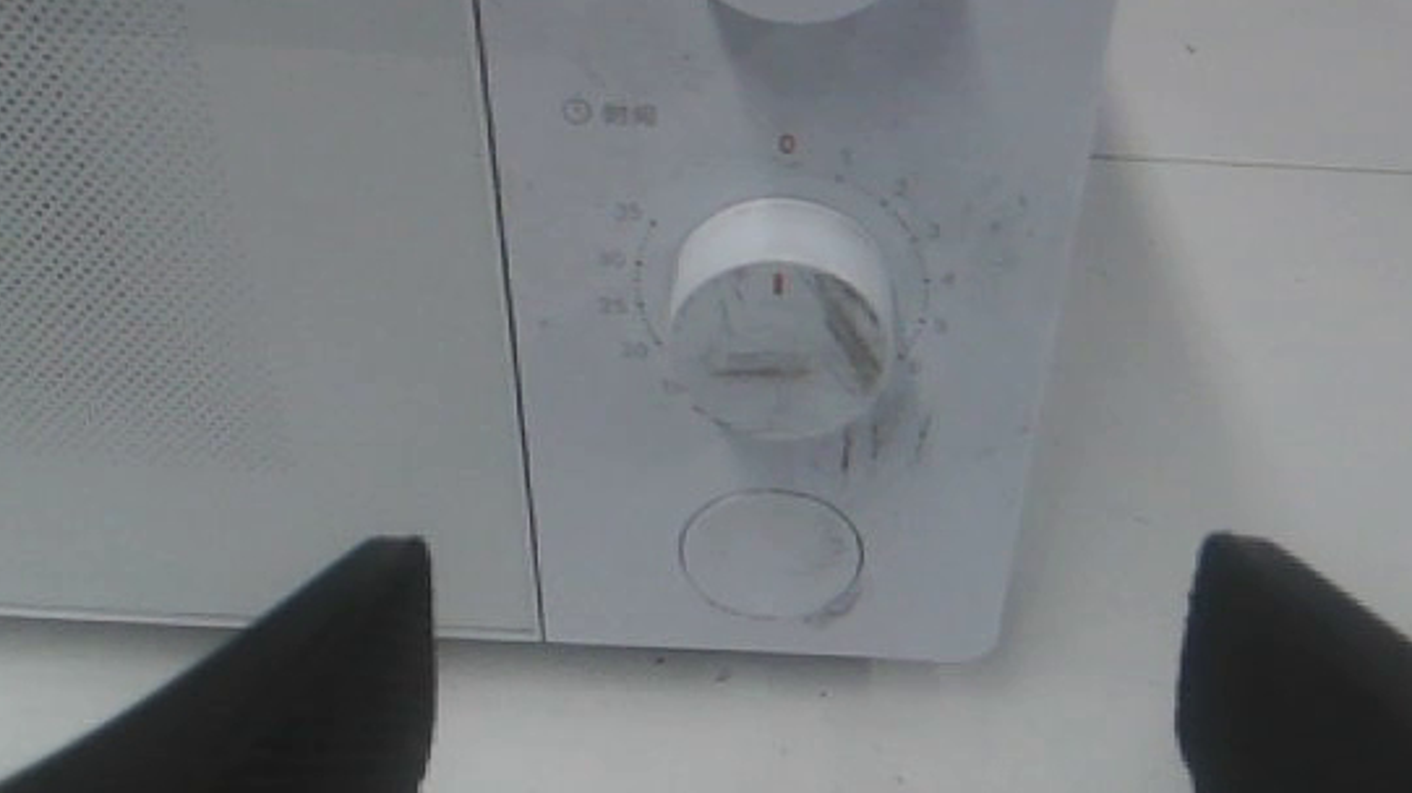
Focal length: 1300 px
Measure the width of the round button from the image. I need it in meters. Round it. Number only.
0.04

the timer knob vs the round button, which is further away
round button

